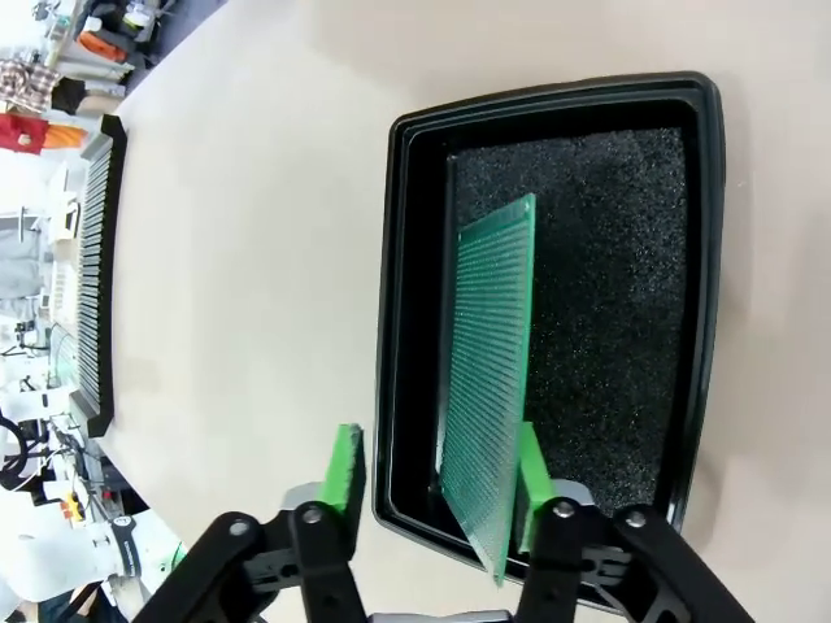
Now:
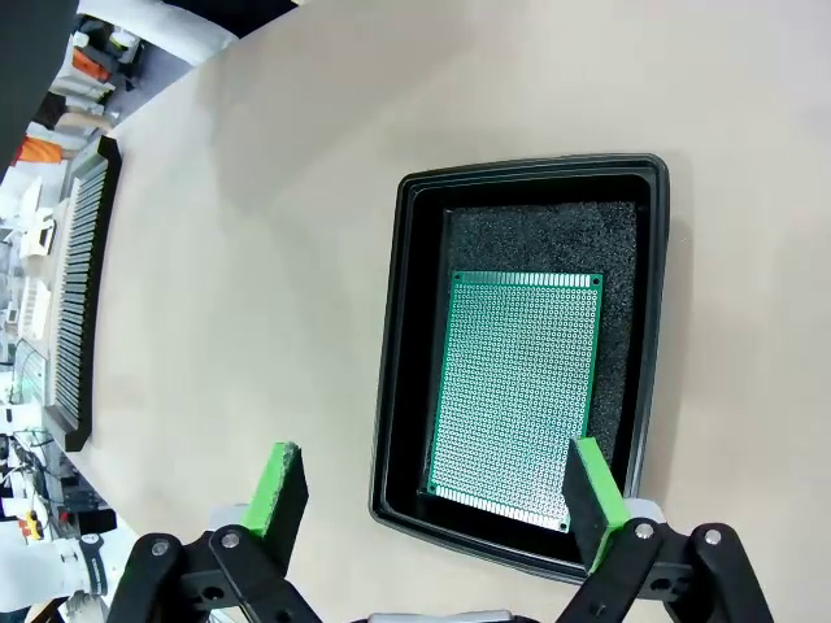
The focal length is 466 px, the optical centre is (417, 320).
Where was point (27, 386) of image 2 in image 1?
[64, 369]
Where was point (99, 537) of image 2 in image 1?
[131, 520]
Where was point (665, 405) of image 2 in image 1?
[725, 390]
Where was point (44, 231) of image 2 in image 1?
[69, 215]
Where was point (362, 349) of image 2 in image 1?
[365, 322]
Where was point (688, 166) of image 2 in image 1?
[743, 88]
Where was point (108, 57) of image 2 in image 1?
[123, 38]
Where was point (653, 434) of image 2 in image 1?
[710, 425]
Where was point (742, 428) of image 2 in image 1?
[817, 420]
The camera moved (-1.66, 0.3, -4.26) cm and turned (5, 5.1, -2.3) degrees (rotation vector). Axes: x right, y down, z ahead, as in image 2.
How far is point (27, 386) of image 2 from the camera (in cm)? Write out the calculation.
Same point in image 1: (64, 369)
Lens distortion: too large to triangulate
Estimated depth ≈ 153.0 cm
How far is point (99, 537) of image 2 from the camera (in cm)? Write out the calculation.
Same point in image 1: (131, 520)
Lens distortion: too large to triangulate
Estimated depth ≈ 68.1 cm
